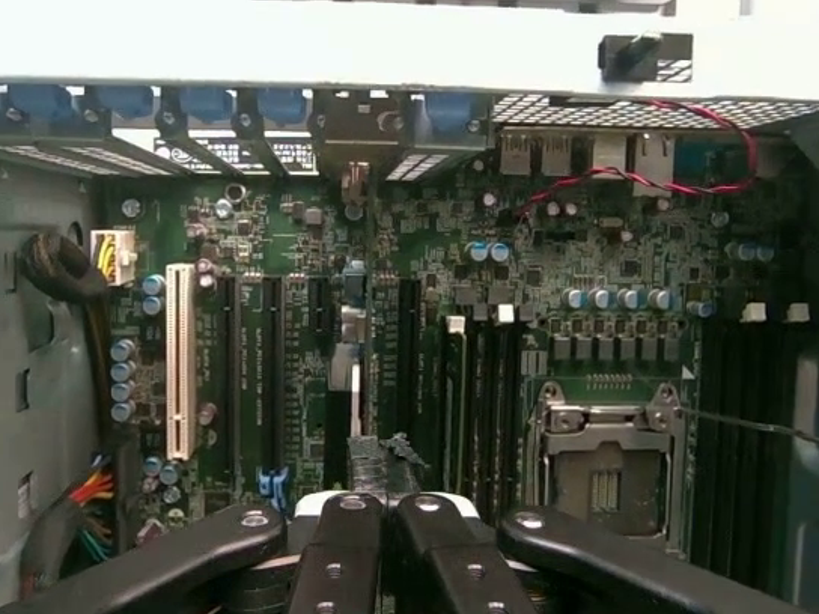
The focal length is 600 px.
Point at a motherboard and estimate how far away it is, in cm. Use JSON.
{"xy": [458, 318], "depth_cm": 25.2}
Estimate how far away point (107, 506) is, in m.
0.249
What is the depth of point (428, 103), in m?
0.149
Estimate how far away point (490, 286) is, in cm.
27.1
